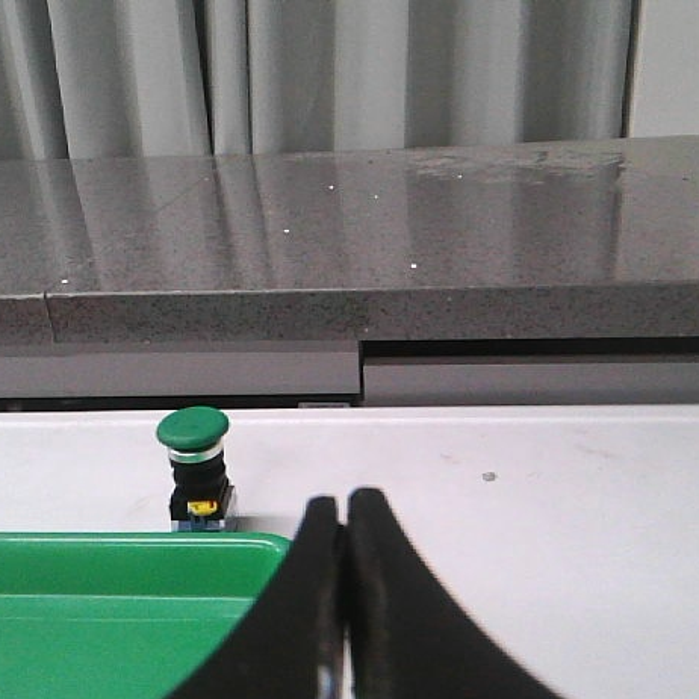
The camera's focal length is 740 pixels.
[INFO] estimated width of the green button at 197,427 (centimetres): 3.7
